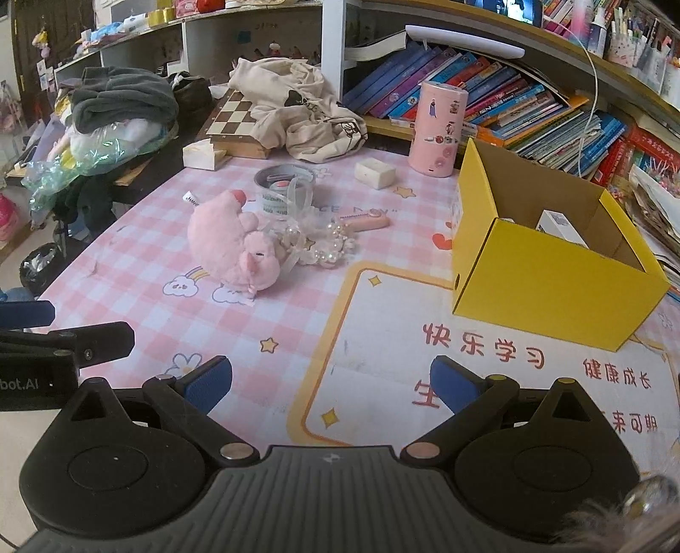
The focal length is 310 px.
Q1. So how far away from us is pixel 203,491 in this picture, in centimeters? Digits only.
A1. 4.3

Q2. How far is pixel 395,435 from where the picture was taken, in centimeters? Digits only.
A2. 21.8

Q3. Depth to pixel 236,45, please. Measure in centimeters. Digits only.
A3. 74.2

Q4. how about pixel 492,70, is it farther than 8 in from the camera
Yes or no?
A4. Yes.

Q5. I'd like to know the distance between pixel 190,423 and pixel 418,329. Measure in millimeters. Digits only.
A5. 253

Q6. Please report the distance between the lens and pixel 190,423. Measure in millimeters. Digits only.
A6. 64

